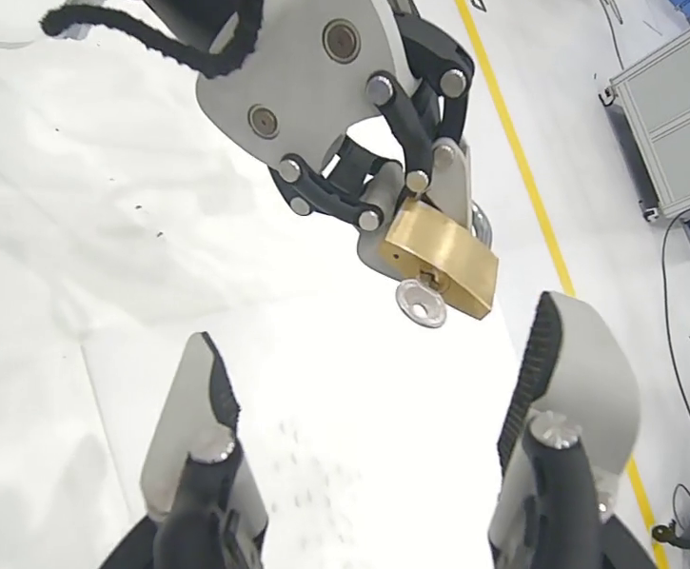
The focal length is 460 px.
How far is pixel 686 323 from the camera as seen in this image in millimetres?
2690

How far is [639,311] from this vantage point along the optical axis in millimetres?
2352

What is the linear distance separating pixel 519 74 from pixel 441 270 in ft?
8.76

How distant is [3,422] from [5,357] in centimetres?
3.8

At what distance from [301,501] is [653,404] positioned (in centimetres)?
244.1

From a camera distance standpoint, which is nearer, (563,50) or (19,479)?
(19,479)

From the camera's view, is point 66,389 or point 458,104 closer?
point 458,104

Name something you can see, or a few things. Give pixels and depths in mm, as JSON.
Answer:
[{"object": "key", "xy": [422, 301], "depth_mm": 154}, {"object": "lock", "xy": [442, 256], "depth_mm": 157}]

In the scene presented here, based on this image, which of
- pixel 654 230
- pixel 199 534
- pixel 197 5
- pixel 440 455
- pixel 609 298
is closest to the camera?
pixel 199 534

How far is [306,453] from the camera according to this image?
329 millimetres

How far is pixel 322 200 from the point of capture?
167mm

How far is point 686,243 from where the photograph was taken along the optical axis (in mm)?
3138

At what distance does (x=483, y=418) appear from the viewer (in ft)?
1.45

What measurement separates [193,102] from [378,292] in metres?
0.22

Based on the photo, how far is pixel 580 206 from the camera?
2.35m

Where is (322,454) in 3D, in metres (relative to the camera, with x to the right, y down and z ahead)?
(-0.014, 0.128, 0.335)

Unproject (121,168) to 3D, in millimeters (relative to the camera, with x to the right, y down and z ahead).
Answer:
(-158, -83, 335)

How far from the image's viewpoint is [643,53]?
408.9 cm
